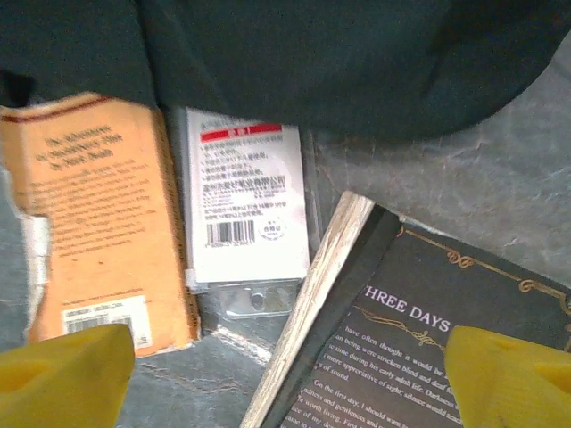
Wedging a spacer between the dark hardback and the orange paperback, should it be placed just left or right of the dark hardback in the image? left
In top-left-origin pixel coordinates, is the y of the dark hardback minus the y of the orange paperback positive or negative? positive
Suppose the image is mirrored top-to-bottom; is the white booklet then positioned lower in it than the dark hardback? yes
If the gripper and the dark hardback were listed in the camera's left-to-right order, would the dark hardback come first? no
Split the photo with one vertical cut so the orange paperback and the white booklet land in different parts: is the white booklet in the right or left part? right
